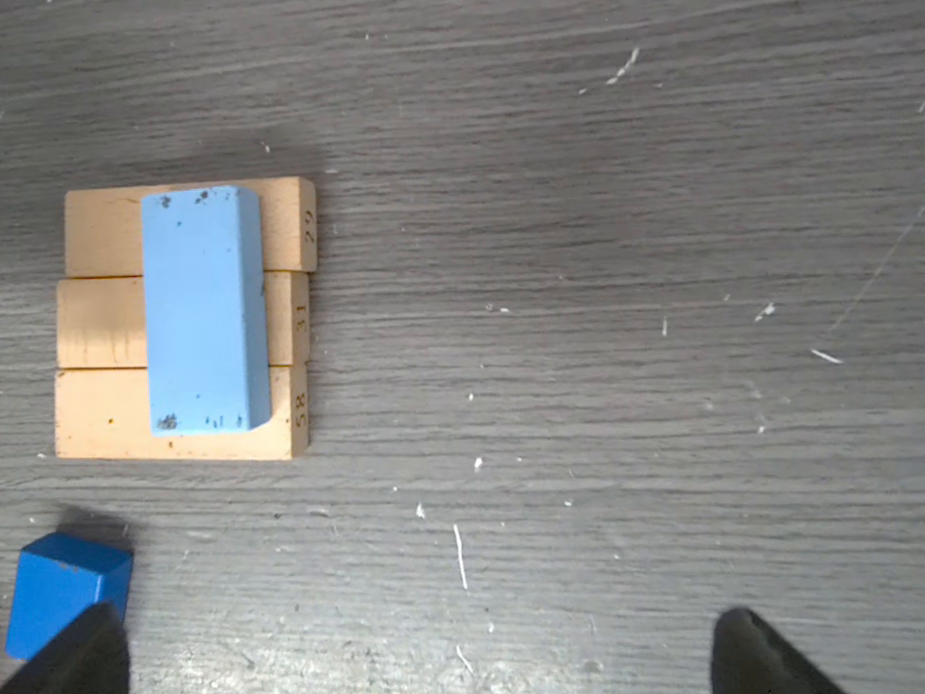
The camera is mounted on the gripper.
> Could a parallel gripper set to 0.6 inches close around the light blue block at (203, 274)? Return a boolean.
false
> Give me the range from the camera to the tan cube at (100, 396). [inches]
approximately 8 inches
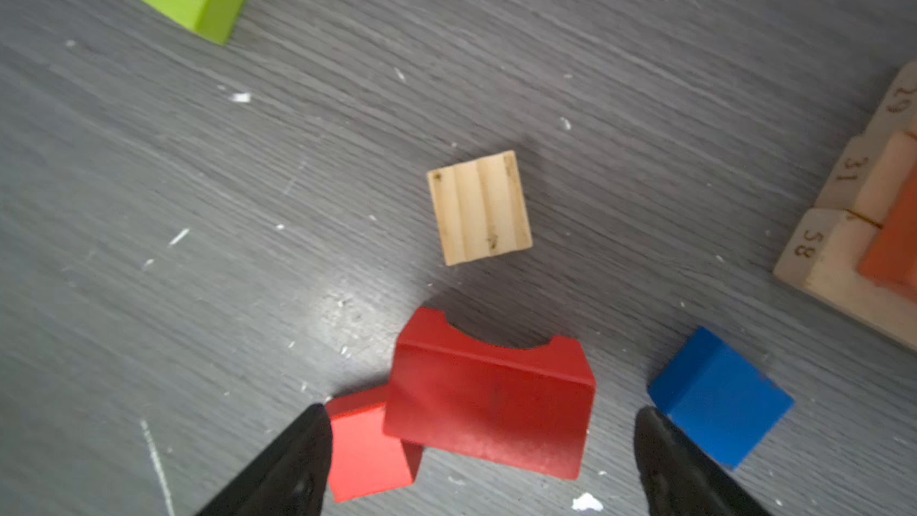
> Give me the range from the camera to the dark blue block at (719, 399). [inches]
approximately 4 inches
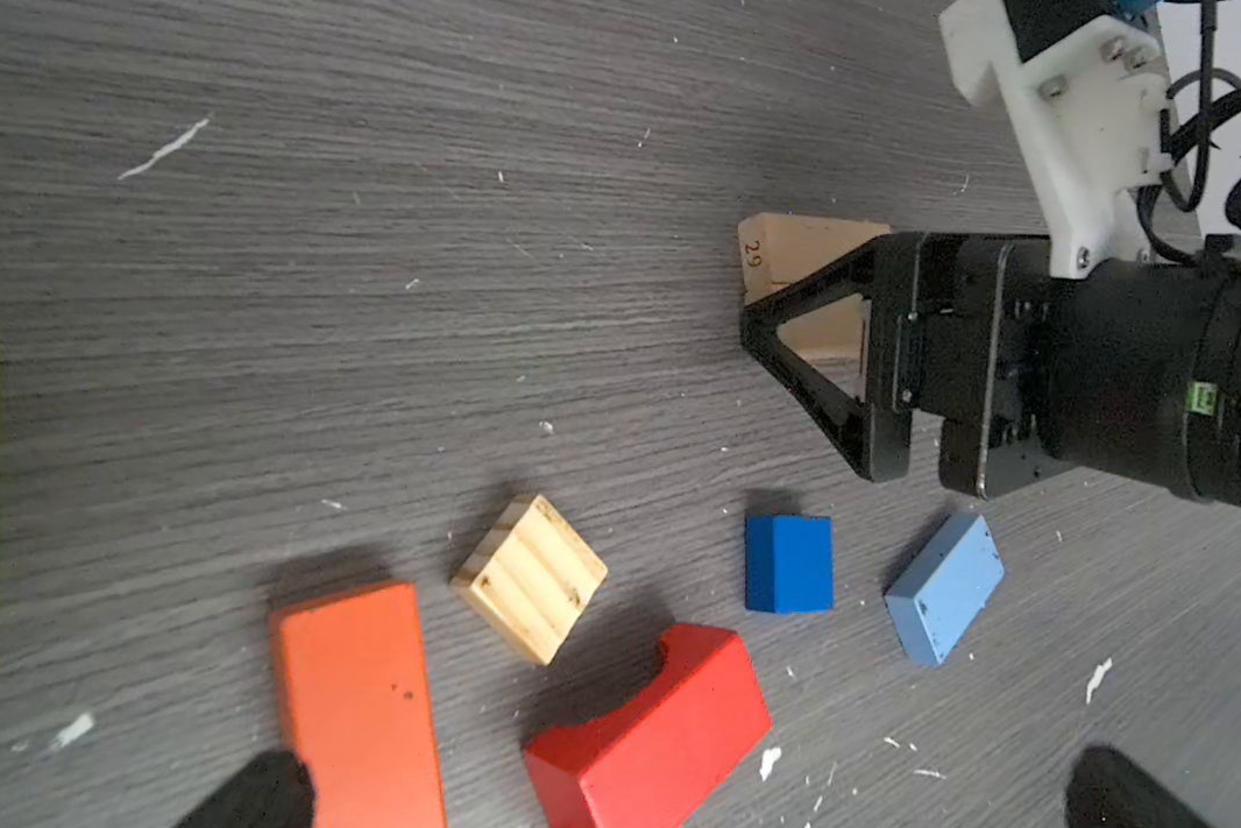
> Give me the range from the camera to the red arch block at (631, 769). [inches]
approximately 8 inches
